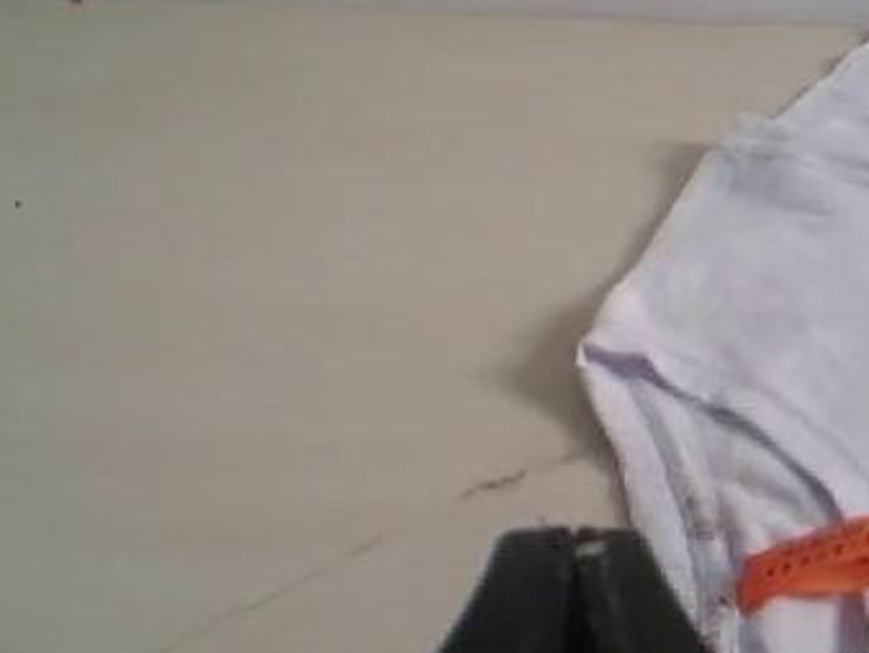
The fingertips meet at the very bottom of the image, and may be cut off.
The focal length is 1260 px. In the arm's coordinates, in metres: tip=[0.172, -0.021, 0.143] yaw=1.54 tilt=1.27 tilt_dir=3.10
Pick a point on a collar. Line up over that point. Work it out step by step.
Collar: pixel (772, 425)
Spot straight below the gripper: below the picture
Gap right in the picture ≈ 0.073 m
Gap up in the picture ≈ 0.219 m
Picture right, in the arm's axes = (cos(yaw), sin(yaw)) = (cos(1.54), sin(1.54)) = (0.031, 1.000)
Picture up, in the arm's axes = (-sin(yaw), cos(yaw)) = (-1.000, 0.031)
Move = gap right × picture right + gap up × picture up = 0.073 × (0.031, 1.000) + 0.219 × (-1.000, 0.031) = (-0.217, 0.080) m
New position = tip + move = (0.172, -0.021) + (-0.217, 0.080) = (-0.045, 0.059) m
Length of the move = √((-0.217)² + 0.080²) = 0.231 m
Lined up before the move (within 0.02 m)? 0.231 ≥ 0.02, so no
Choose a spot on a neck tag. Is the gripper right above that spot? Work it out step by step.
Neck tag: pixel (826, 559)
Spot straight below the gripper: below the picture
Gap right in the picture ≈ 0.076 m
Gap up in the picture ≈ 0.150 m
Picture right, in the arm's axes = (cos(yaw), sin(yaw)) = (cos(1.54), sin(1.54)) = (0.031, 1.000)
Picture up, in the arm's axes = (-sin(yaw), cos(yaw)) = (-1.000, 0.031)
Move = gap right × picture right + gap up × picture up = 0.076 × (0.031, 1.000) + 0.150 × (-1.000, 0.031) = (-0.148, 0.081) m
New position = tip + move = (0.172, -0.021) + (-0.148, 0.081) = (0.024, 0.060) m
Length of the move = √((-0.148)² + 0.081²) = 0.169 m
Lined up (within 0.02 m)? 0.169 ≥ 0.02, so no
